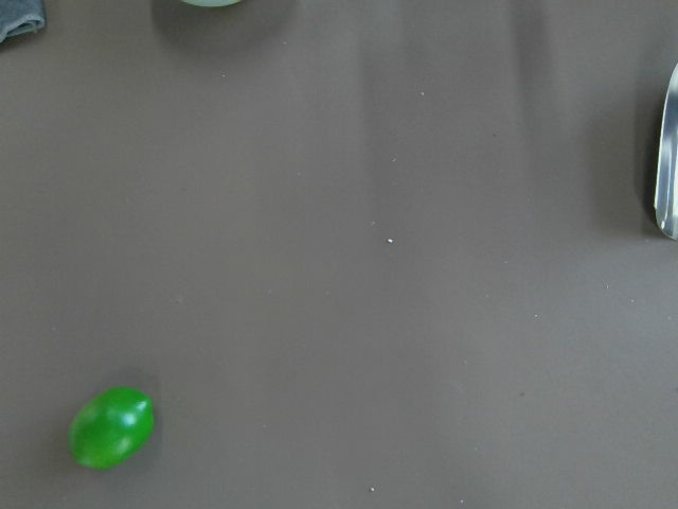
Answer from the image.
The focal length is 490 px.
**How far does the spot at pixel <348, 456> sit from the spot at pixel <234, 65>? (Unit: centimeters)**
33.1cm

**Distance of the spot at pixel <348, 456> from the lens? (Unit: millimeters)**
371mm

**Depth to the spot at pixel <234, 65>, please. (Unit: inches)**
16.4in

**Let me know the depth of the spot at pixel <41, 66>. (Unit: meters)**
0.449m

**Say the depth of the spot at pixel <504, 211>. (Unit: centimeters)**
36.8cm

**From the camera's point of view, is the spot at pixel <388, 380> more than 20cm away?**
yep

